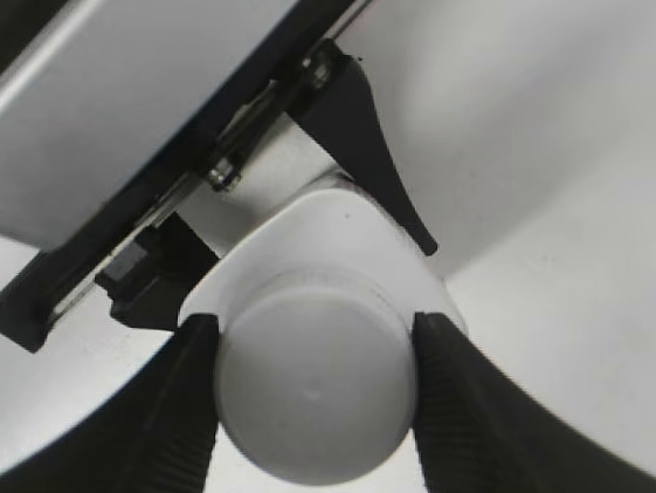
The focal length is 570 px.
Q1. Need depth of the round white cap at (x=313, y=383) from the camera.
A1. 10.2 cm

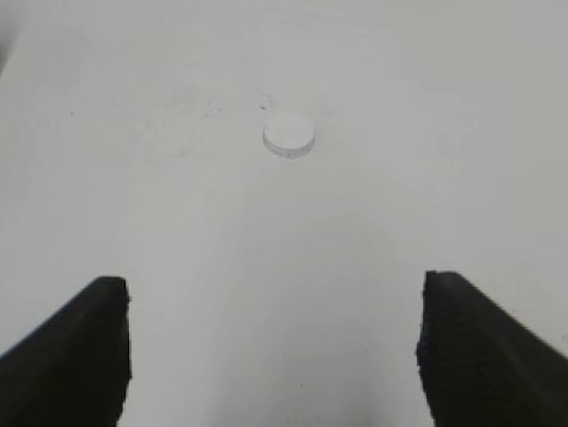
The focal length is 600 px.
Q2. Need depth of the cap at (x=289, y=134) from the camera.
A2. 44.1 cm

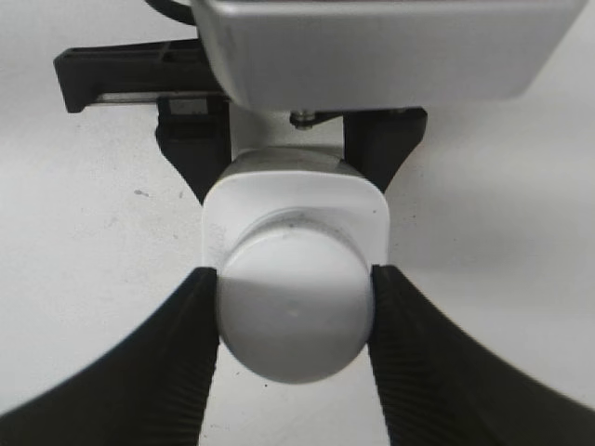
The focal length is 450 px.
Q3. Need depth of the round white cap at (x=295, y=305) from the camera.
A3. 10.6 cm

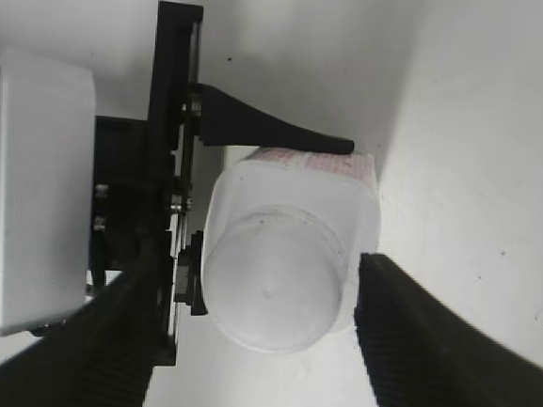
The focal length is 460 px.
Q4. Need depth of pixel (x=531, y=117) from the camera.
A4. 21.1 cm

